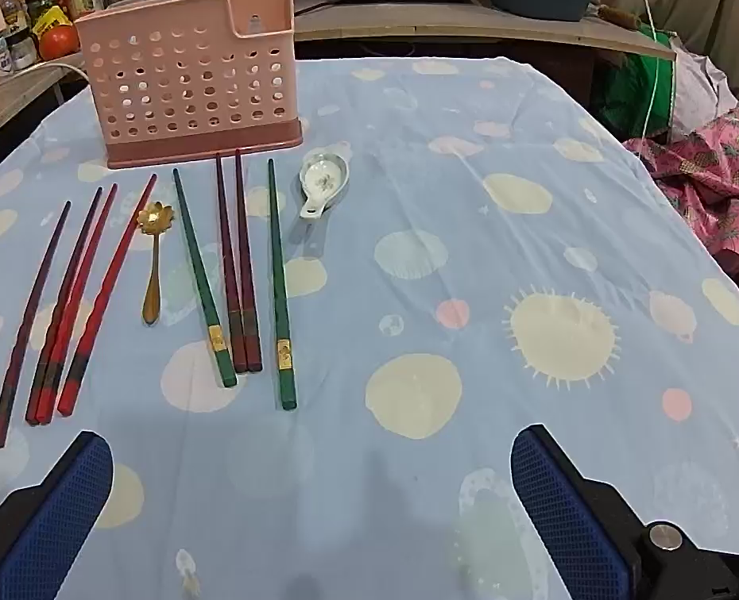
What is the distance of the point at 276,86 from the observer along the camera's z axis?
38.8cm

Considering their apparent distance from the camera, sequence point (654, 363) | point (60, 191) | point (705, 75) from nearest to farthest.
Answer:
point (654, 363) < point (60, 191) < point (705, 75)

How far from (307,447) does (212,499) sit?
0.161ft

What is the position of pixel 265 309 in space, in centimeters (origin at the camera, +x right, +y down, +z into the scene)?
(-5.9, 0.6, 27.7)

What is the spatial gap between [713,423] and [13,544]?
11.56 inches

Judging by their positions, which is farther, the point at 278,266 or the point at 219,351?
the point at 278,266

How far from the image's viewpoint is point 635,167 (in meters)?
0.41

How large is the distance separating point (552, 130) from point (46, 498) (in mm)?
497

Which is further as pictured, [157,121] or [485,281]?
[157,121]

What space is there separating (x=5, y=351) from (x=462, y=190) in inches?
13.38

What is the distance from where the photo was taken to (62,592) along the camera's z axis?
6.04 inches

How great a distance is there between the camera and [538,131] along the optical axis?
449 millimetres

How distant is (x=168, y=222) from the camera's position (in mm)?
337

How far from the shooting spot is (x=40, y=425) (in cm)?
21.5

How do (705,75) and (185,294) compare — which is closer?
(185,294)

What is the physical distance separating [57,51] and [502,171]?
0.90 m

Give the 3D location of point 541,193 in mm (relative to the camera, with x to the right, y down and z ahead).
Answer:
(135, -82, 363)

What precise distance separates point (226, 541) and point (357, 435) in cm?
7.6

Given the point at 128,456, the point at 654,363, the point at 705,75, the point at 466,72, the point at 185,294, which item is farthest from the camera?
the point at 705,75

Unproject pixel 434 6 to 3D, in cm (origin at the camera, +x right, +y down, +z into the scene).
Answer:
(13.7, -55.6, 81.6)

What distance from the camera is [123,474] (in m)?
0.20

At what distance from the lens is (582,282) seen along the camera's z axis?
0.29 m

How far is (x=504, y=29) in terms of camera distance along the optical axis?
2.293 feet
